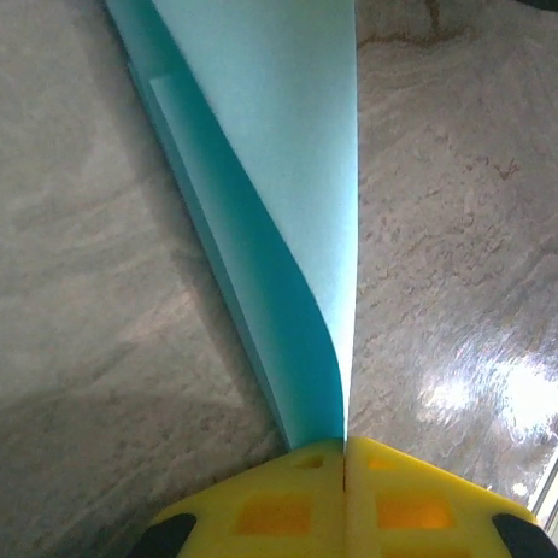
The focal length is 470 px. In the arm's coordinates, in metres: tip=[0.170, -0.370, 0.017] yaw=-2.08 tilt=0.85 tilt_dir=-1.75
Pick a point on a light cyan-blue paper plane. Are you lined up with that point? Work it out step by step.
Light cyan-blue paper plane: pixel (245, 81)
Where the gripper would land if lowered straight down: (326, 459)
Gap right in the image ≈ -0.022 m
Gap up in the image ≈ 0.068 m
Image right, in the arm's axes = (cos(yaw), sin(yaw)) = (cos(-2.08), sin(-2.08)) = (-0.487, -0.873)
Image up, in the arm's axes = (-sin(yaw), cos(yaw)) = (0.873, -0.487)
Move = gap right × image right + gap up × image up = -0.022 × (-0.487, -0.873) + 0.068 × (0.873, -0.487) = (0.070, -0.014) m
Goal = tip + move = (0.170, -0.370) + (0.070, -0.014) = (0.240, -0.384) m
Distance to move = √(0.070² + (-0.014)²) = 0.071 m
Lined up (within 0.02 m)? 0.071 ≥ 0.02, so no
